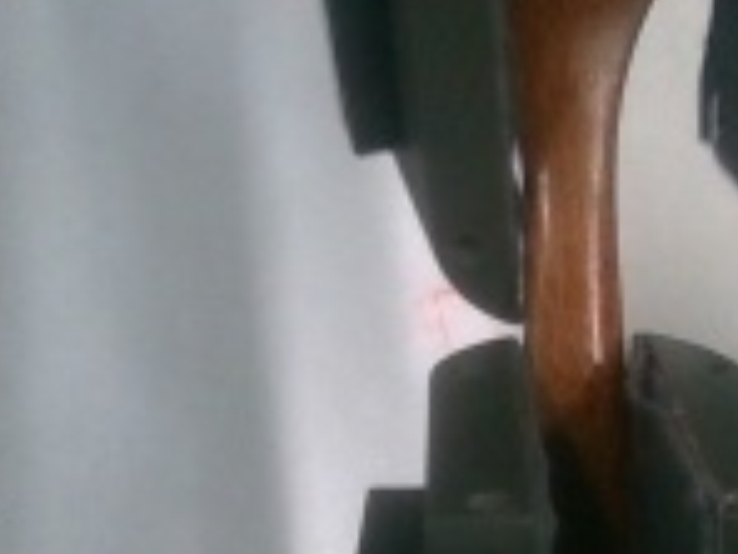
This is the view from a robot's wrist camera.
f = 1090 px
Between the spot at column 580, row 426 and the spot at column 281, row 341, the more distant from the lens is the spot at column 281, row 341.
The distance of the spot at column 565, row 501 from the spot at column 580, row 426 is about 0.6 cm.
In this image, the depth of the spot at column 496, row 496 is roughly 7.4 cm.
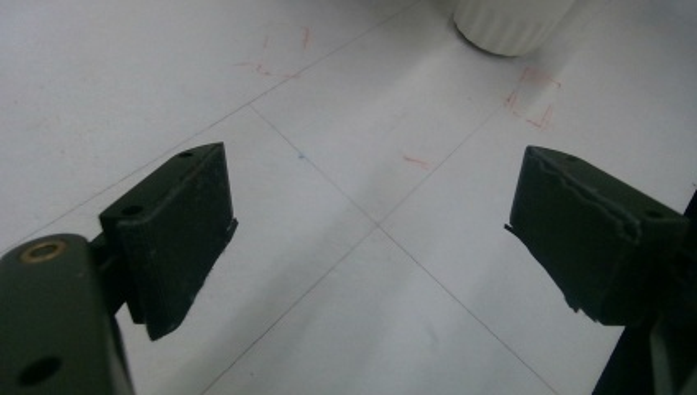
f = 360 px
Between the spot at column 73, row 116 and the spot at column 336, row 27, the more distant from the lens is the spot at column 336, row 27.
The distance of the spot at column 214, row 316 from the spot at column 474, row 139 is about 15.4 cm.
In this image, the depth of the spot at column 474, row 139 is roughly 19.4 cm.
